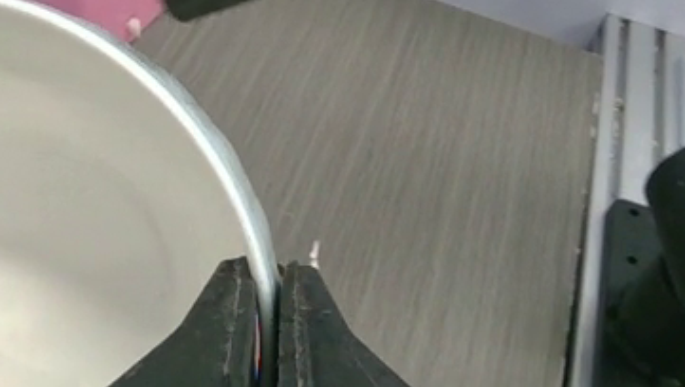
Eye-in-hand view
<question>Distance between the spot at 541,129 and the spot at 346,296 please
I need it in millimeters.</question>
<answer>213</answer>
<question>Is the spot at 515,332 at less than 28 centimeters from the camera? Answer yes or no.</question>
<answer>No.</answer>
